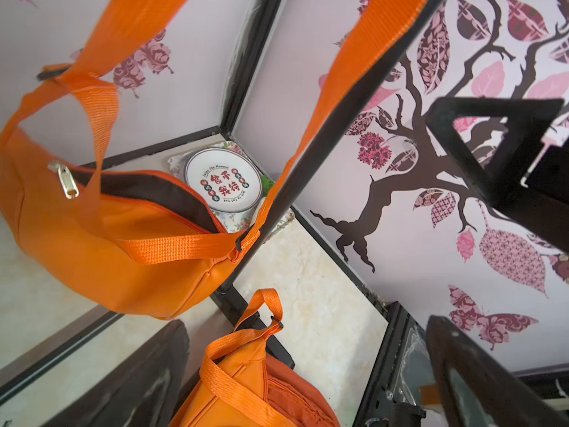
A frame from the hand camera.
What's the left/right, up/down, in/out move that gets the jaws onto the orange bag seen at (250,391)?

Left 7.8 cm, down 31.9 cm, forward 14.2 cm.

